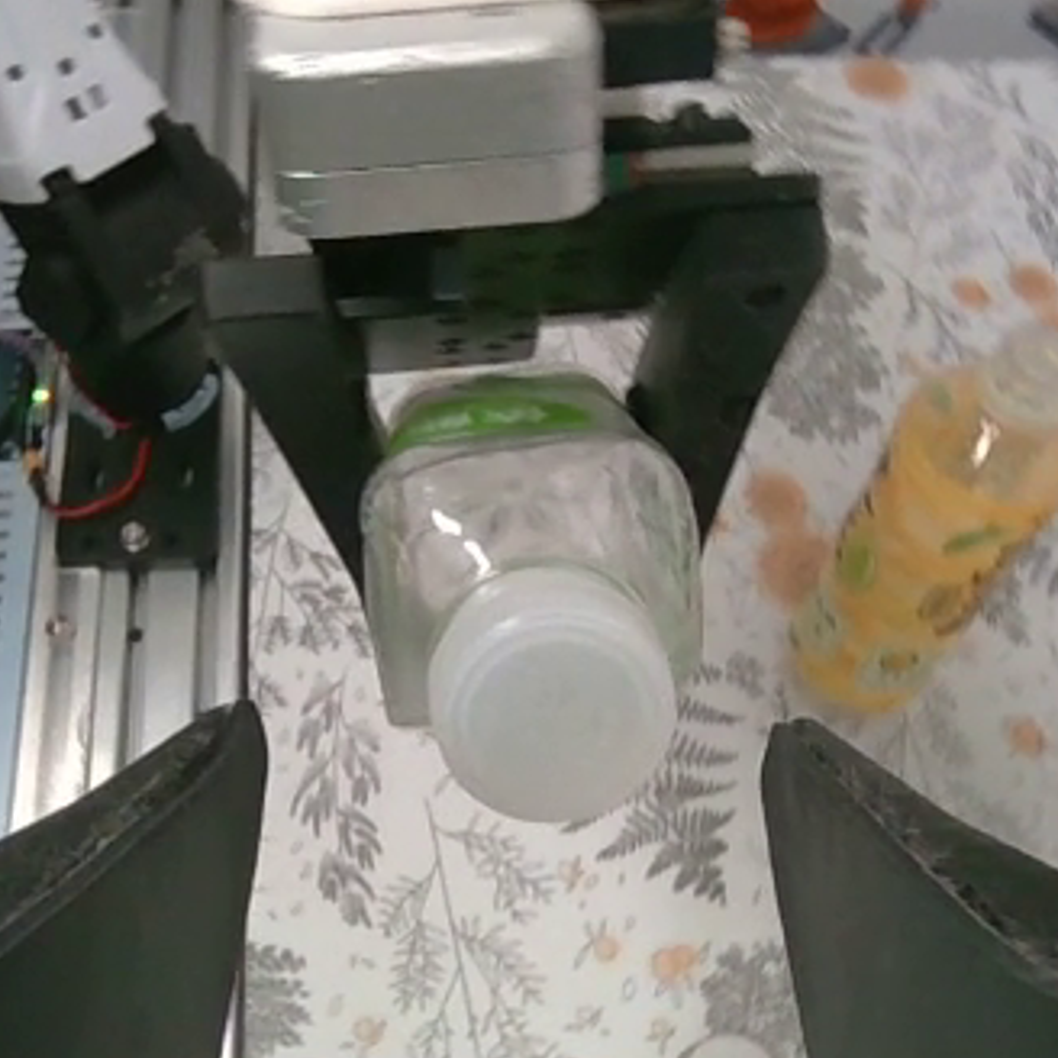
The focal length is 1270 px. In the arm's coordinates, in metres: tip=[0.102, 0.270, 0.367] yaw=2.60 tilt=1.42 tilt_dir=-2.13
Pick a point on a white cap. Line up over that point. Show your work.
White cap: at (553, 688)
Spot straight below the gripper: (495, 812)
Offset right in the picture ≈ 0.006 m
Offset up in the picture ≈ 0.012 m
Picture right, in the arm's axes = (cos(yaw), sin(yaw)) = (cos(2.60), sin(2.60)) = (-0.857, 0.516)
Picture up, in the arm's axes = (-sin(yaw), cos(yaw)) = (-0.516, -0.857)
Move = offset right × picture right + offset up × picture up = 0.006 × (-0.857, 0.516) + 0.012 × (-0.516, -0.857) = (-0.011, -0.007) m
Goal = tip + move = (0.102, 0.270) + (-0.011, -0.007) = (0.091, 0.263) m
Distance to move = √((-0.011)² + (-0.007)²) = 0.013 m
Lined up before moving (within 0.02 m)? 0.013 < 0.02, so yes
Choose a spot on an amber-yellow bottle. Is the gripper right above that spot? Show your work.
Amber-yellow bottle: at (982, 462)
Spot straight below the gripper: (495, 812)
Offset right in the picture ≈ 0.166 m
Offset up in the picture ≈ 0.184 m
Picture right, in the arm's axes = (cos(yaw), sin(yaw)) = (cos(2.60), sin(2.60)) = (-0.857, 0.516)
Picture up, in the arm's axes = (-sin(yaw), cos(yaw)) = (-0.516, -0.857)
Move = offset right × picture right + offset up × picture up = 0.166 × (-0.857, 0.516) + 0.184 × (-0.516, -0.857) = (-0.237, -0.072) m
Goal = tip + move = (0.102, 0.270) + (-0.237, -0.072) = (-0.135, 0.198) m
Distance to move = √((-0.237)² + (-0.072)²) = 0.248 m
Lined up (within 0.02 m)? 0.248 ≥ 0.02, so no
